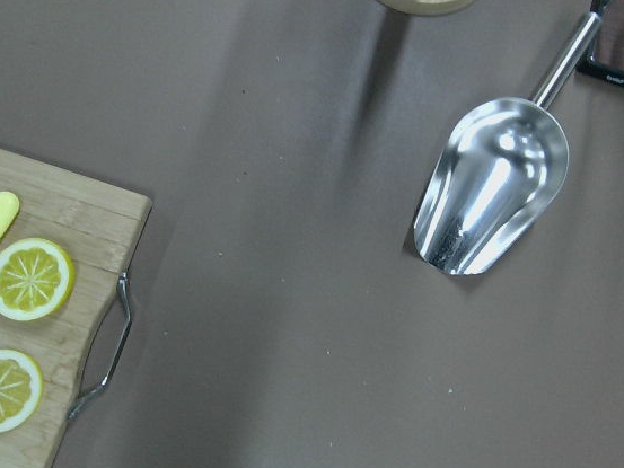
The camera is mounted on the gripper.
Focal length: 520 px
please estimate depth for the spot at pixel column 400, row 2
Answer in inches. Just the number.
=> 18.5
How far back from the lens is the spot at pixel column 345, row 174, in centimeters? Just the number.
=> 44.3
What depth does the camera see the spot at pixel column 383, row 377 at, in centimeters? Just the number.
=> 41.2
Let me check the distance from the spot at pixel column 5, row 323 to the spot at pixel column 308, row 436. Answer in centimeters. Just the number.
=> 24.3
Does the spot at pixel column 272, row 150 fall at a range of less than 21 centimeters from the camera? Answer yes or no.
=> no
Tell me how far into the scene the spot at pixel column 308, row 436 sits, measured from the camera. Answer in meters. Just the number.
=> 0.400
